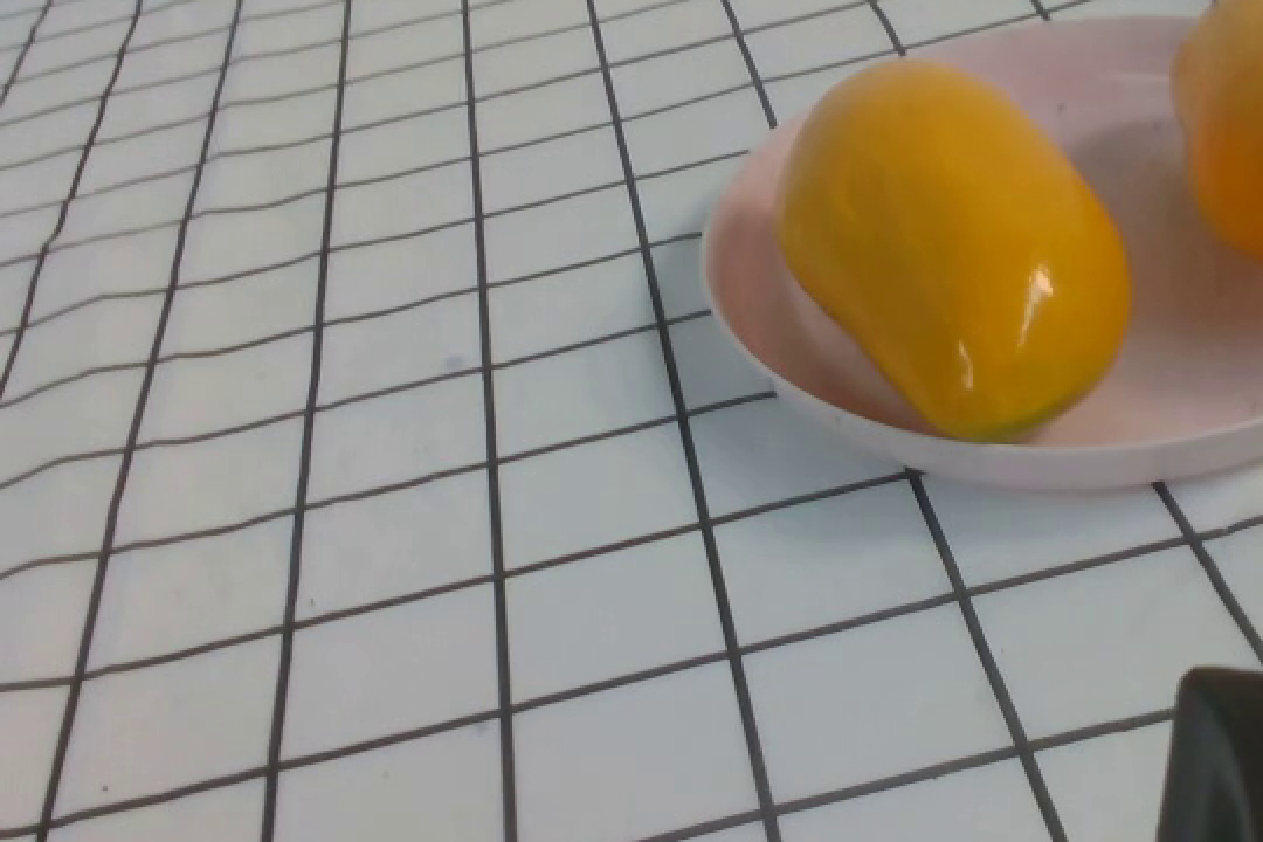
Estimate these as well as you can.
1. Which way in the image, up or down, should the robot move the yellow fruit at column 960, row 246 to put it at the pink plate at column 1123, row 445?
down
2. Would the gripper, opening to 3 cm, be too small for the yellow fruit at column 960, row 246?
yes
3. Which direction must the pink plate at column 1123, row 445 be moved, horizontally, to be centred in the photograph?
left
